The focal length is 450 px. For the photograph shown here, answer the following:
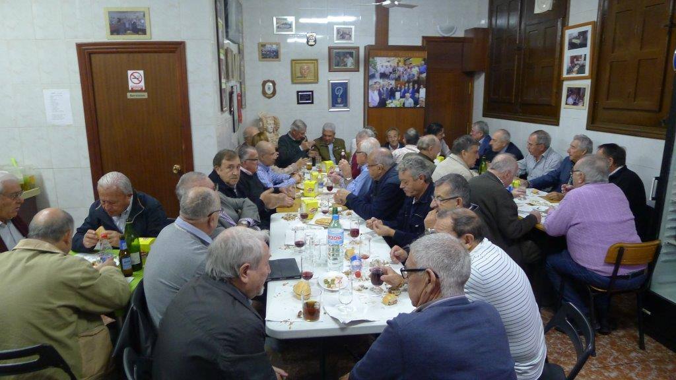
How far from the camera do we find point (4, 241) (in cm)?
329

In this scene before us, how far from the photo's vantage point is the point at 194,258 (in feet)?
7.91

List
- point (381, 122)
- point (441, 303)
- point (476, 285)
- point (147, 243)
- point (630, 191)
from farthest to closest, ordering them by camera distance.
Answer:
point (381, 122), point (630, 191), point (147, 243), point (476, 285), point (441, 303)

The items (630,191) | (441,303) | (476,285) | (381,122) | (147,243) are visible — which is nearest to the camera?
(441,303)

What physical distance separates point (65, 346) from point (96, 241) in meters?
1.20

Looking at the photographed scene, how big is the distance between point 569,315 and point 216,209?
6.66 ft

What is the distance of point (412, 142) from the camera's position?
7.42 meters

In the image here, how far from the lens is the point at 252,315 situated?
1857mm

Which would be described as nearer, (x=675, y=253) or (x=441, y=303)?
(x=441, y=303)

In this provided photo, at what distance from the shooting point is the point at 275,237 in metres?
3.65

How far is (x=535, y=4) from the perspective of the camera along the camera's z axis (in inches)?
267

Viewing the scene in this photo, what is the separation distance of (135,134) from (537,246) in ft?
14.6

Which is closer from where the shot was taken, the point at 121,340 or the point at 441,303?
the point at 441,303

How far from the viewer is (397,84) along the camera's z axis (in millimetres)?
8492

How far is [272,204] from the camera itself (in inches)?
176

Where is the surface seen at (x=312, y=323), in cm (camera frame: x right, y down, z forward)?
(-13, 69, 232)

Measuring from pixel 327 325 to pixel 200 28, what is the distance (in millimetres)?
3865

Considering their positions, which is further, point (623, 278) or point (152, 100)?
point (152, 100)

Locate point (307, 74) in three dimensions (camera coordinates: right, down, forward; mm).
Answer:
(-578, -2181, 8469)

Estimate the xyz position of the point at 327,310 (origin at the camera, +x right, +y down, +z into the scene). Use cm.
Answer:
(-5, 65, 241)

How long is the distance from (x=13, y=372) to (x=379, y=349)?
5.33 ft

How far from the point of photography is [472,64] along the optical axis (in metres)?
8.51

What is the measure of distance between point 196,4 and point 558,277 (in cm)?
456
